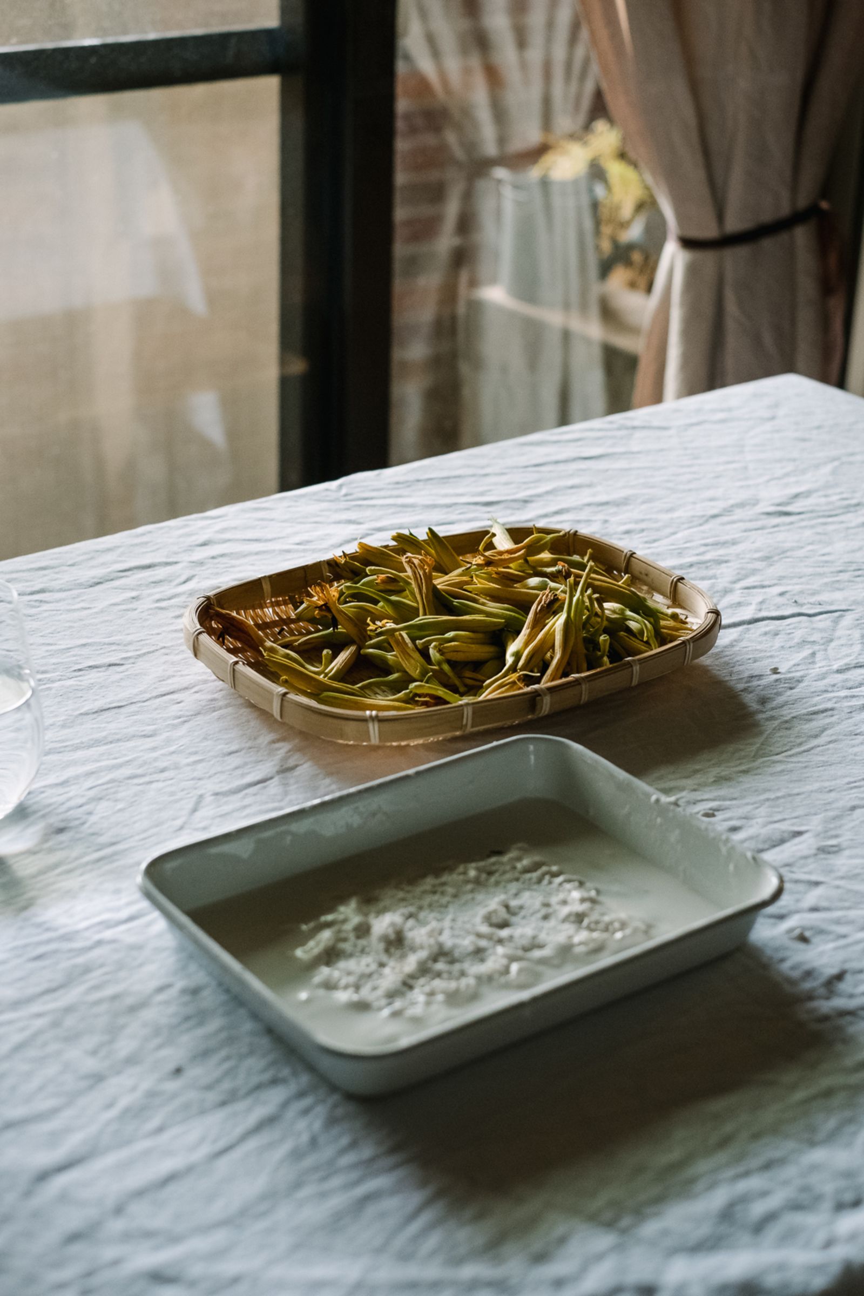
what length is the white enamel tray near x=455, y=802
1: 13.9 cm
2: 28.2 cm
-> 2: 28.2 cm
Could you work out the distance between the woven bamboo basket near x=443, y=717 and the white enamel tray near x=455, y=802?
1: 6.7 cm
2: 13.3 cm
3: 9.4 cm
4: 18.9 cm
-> 1: 6.7 cm
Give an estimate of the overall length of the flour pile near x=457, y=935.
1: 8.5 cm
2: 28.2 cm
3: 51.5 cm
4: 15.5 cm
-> 4: 15.5 cm
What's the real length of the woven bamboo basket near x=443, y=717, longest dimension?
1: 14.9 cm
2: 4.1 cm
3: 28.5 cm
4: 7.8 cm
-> 3: 28.5 cm
